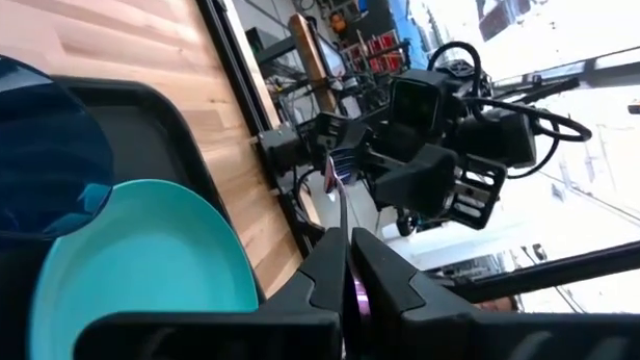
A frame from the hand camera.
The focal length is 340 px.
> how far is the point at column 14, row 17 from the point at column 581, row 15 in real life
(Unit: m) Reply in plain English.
The distance separating the point at column 581, row 15 and the point at column 14, row 17 is roughly 4.3 metres.
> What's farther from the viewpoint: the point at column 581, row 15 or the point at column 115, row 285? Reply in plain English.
As for the point at column 581, row 15 and the point at column 115, row 285, the farther away is the point at column 581, row 15.
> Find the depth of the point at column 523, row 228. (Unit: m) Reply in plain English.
From the look of it, the point at column 523, row 228 is 4.6 metres from the camera.
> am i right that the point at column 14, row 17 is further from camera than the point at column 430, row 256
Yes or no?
no
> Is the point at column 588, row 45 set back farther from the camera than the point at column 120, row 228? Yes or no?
yes
